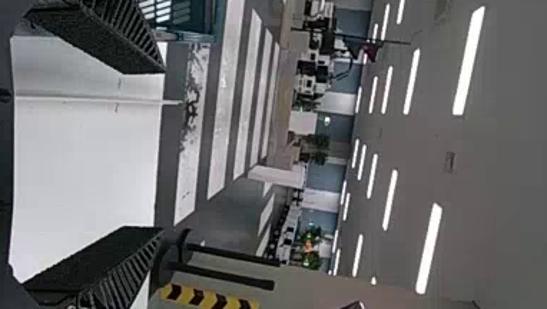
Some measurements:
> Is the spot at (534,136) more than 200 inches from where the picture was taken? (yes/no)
No
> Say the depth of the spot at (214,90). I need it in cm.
Approx. 298.0 centimetres
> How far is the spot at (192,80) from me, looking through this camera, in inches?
Approx. 97.5 inches
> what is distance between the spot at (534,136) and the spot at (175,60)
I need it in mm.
Approx. 2765 millimetres
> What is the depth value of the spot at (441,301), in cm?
Approx. 278.3 centimetres
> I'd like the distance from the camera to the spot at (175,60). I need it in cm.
Approx. 215.1 centimetres
